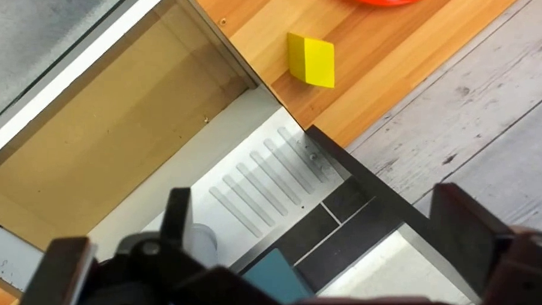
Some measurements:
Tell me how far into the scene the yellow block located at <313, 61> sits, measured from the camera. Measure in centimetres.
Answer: It's roughly 39.6 centimetres from the lens.
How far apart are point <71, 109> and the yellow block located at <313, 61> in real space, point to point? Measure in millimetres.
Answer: About 267 millimetres.
